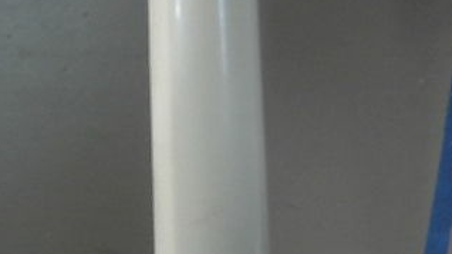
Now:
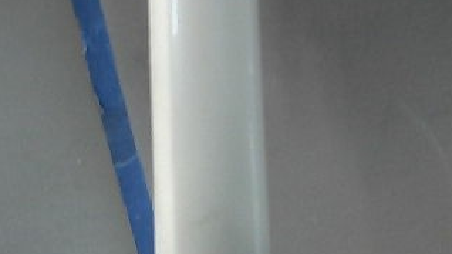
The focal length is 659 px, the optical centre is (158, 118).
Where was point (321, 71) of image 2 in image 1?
out of view
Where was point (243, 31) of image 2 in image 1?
moved
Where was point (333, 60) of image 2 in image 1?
out of view
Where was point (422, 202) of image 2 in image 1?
out of view
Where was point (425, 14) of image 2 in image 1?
out of view
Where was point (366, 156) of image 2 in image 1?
out of view
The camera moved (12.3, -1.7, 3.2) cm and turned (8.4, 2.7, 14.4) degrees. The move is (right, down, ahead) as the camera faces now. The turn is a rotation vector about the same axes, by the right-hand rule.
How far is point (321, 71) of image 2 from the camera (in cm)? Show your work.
Same point in image 1: out of view, so can't triangulate
Depth: about 23.7 cm
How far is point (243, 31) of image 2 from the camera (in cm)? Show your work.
Same point in image 1: it moved, so can't triangulate
Depth: about 13.8 cm
